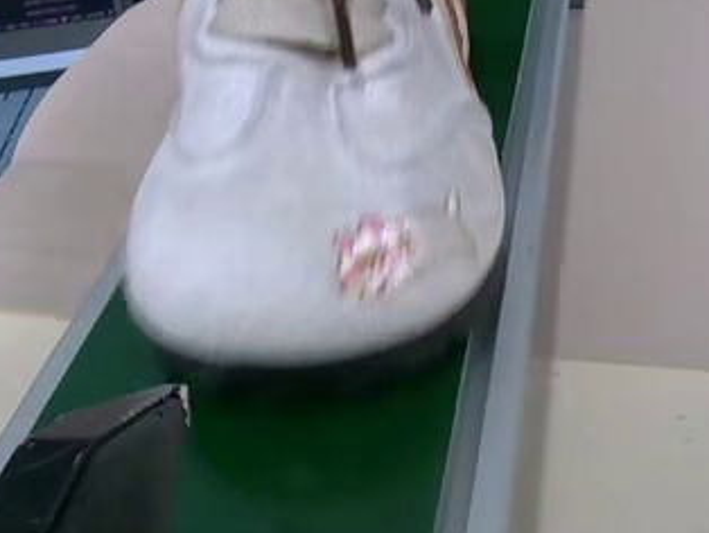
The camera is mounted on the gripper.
Compute the depth of pixel (37, 493) in camera coordinates. Answer: By my estimate, pixel (37, 493) is 72 mm from the camera.
If I'm looking through this camera, how far away is pixel (177, 330)? Answer: Pixel (177, 330) lies at roughly 160 mm from the camera.
How far off is pixel (339, 409) from whoever took this picture? Answer: The z-distance from the camera to pixel (339, 409) is 163 mm.
Tell me the distance from the camera to pixel (608, 267). Answer: The camera sees pixel (608, 267) at a depth of 277 mm.
